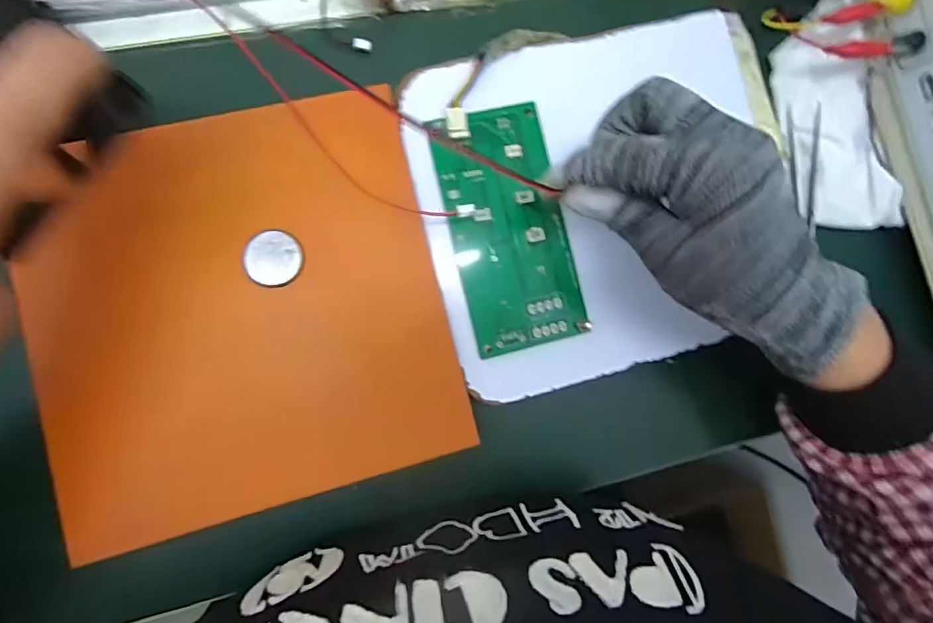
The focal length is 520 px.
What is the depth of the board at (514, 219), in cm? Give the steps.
Opposite edges: (477, 112), (536, 346)
Physical span ≈ 13.4 cm
Span in the image = √((536 − 477)² + (346 − 112)²) = 241 px
Distance = focal length × physical span ÷ span in the image = 520 × 13.4 ÷ 241 = 28.9 cm
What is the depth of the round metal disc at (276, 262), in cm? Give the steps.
Opposite edges: (241, 258), (304, 258)
Physical span ≈ 3.2 cm
Span in the image = 304 − 241 = 63 px
Distance = focal length × physical span ÷ span in the image = 520 × 3.2 ÷ 63 = 26.4 cm
